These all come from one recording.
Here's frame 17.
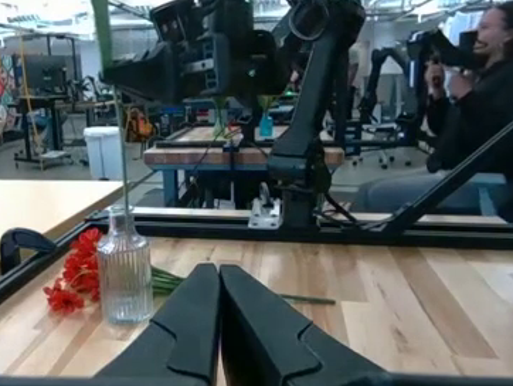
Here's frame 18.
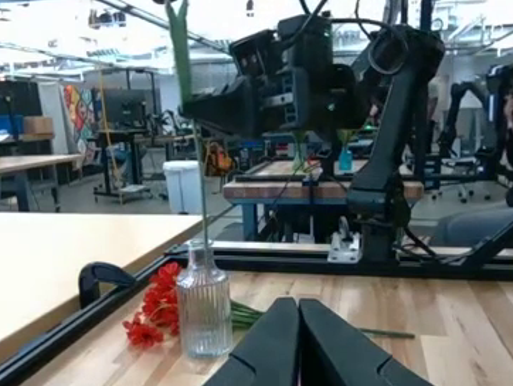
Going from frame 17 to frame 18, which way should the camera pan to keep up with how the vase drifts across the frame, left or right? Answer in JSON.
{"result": "right"}
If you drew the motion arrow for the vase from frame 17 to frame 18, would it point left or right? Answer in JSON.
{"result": "right"}
